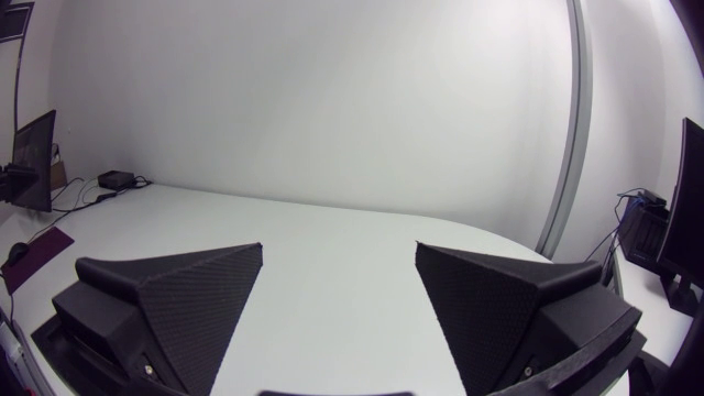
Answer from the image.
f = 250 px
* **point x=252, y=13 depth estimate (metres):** 0.635
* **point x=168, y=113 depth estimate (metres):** 0.789
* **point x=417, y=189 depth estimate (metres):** 0.775
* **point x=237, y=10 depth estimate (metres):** 0.632
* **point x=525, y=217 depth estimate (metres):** 0.756
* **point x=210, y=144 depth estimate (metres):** 0.811
